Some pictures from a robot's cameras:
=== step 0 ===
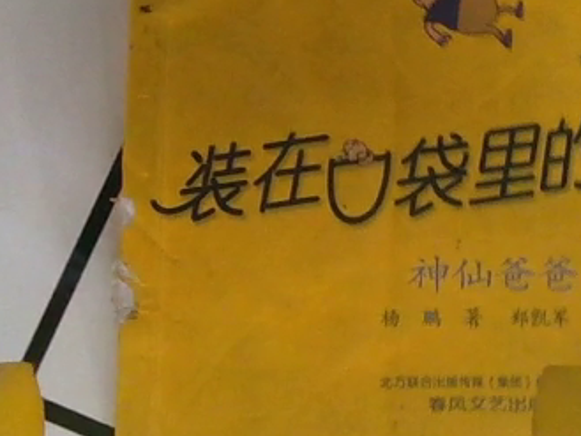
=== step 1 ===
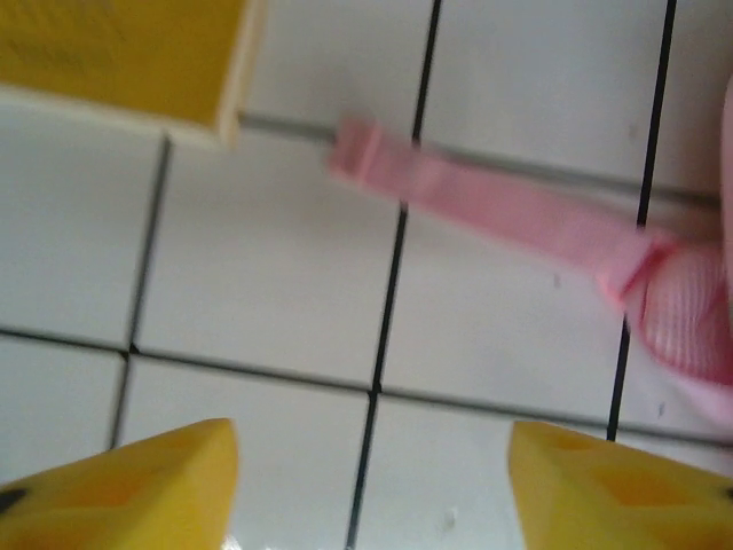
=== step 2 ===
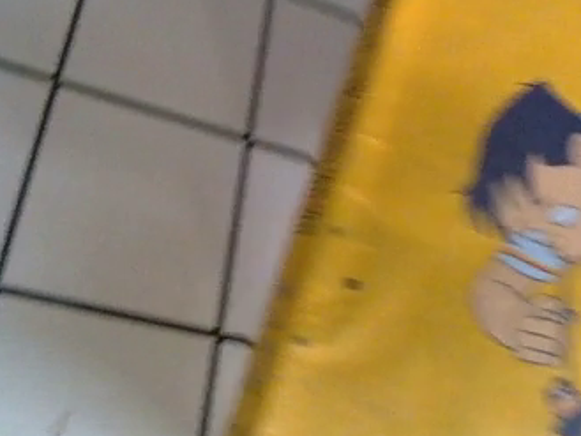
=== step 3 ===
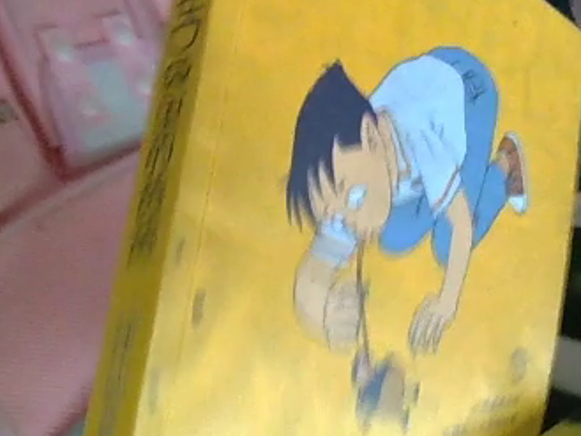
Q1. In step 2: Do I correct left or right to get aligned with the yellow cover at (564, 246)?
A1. right

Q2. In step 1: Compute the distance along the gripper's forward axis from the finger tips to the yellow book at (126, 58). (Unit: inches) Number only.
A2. 4.6

